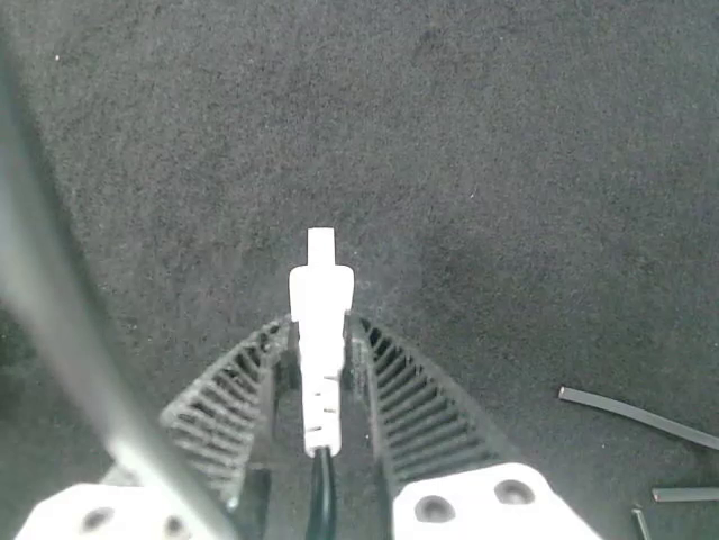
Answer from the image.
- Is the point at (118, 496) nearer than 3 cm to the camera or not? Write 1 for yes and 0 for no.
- 0
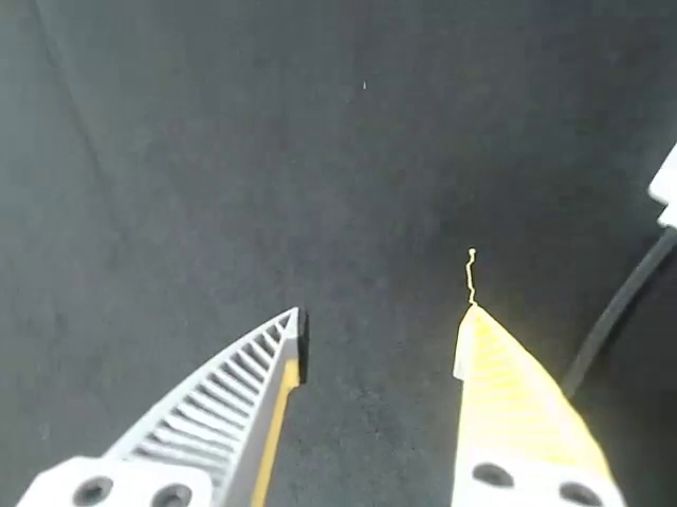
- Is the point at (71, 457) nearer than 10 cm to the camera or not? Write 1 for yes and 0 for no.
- 0
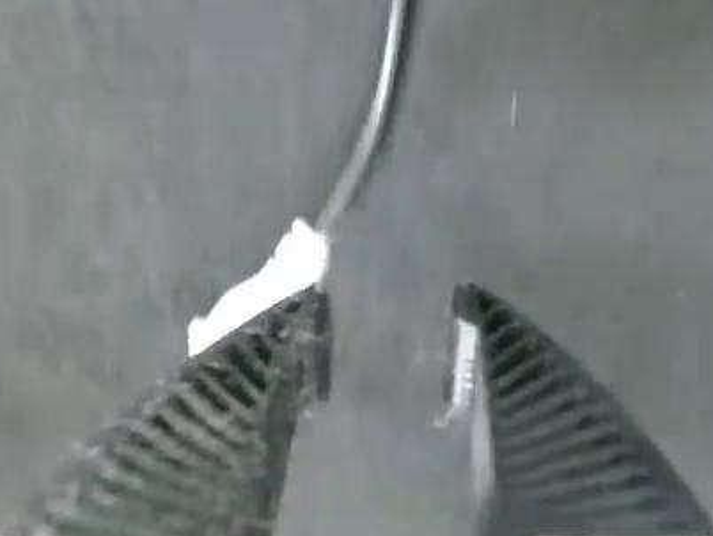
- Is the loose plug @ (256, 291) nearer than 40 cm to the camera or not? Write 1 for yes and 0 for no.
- 1
